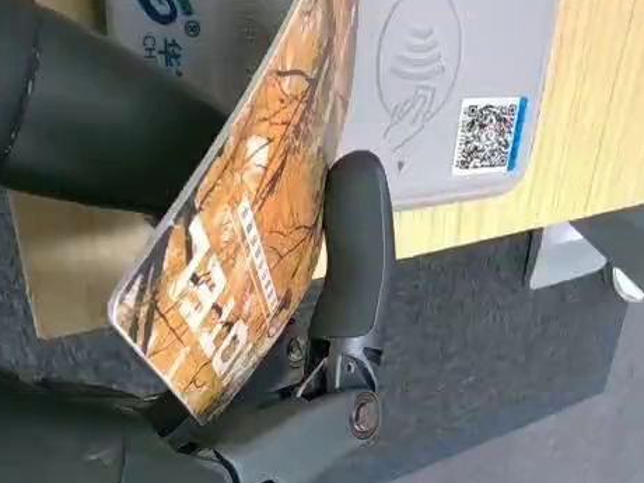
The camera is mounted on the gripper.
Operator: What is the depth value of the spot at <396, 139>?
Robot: 0.16m
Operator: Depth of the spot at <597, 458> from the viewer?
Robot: 2.05m
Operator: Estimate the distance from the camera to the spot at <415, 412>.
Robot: 1.46m
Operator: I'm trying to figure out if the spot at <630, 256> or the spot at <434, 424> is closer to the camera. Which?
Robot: The spot at <630, 256>
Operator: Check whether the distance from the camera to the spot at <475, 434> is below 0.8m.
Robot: No
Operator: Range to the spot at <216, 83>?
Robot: 0.13m
